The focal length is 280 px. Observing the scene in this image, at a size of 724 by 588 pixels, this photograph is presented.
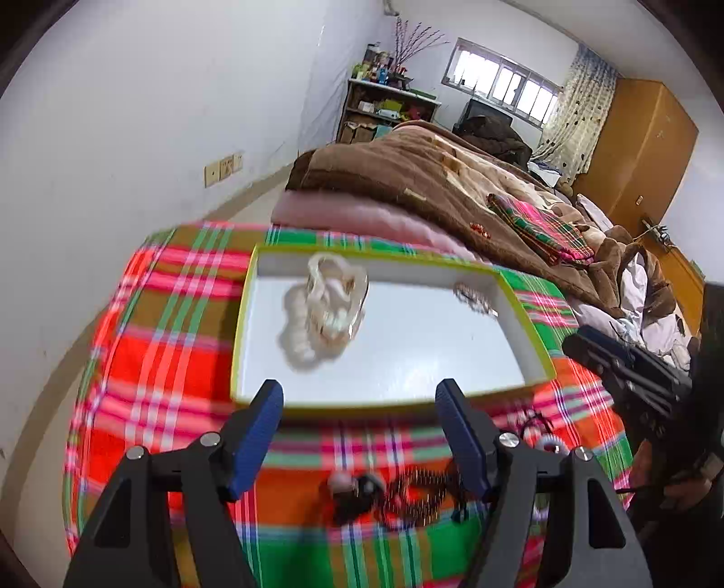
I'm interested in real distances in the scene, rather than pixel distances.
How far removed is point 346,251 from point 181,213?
2.977 feet

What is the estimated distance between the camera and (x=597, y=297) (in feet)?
1.636

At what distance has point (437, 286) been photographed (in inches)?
12.05

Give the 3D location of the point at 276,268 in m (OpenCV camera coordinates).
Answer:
(-0.078, -0.042, 0.258)

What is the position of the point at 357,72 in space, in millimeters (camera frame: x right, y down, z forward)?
(-1, -1858, 1561)

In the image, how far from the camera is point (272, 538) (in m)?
0.120

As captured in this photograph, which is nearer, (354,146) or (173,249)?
(173,249)

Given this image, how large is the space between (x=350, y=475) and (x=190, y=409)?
115 millimetres

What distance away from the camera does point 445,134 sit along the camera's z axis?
4.542 ft

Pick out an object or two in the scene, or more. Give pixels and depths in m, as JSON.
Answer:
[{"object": "pink quilt", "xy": [362, 217], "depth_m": 0.429}, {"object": "plaid cloth", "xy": [150, 344], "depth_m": 0.177}]

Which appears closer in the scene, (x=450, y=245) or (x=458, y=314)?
(x=458, y=314)

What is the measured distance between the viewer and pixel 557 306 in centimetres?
35.9

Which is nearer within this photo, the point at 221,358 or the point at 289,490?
the point at 289,490

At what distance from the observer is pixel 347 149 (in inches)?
18.45

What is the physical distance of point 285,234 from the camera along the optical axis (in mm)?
302

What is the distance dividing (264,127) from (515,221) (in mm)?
1155

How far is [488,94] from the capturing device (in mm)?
1702

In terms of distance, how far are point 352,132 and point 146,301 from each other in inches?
88.05
